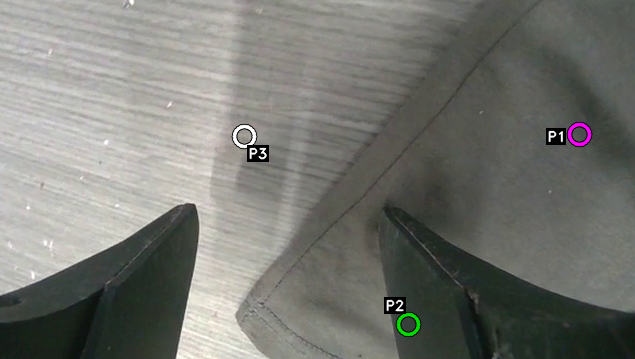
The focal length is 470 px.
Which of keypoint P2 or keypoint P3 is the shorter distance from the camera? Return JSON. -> {"estimate": "keypoint P2"}
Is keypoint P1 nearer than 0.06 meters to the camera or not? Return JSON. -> {"estimate": false}
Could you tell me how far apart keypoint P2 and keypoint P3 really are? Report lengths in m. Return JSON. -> {"estimate_m": 0.079}
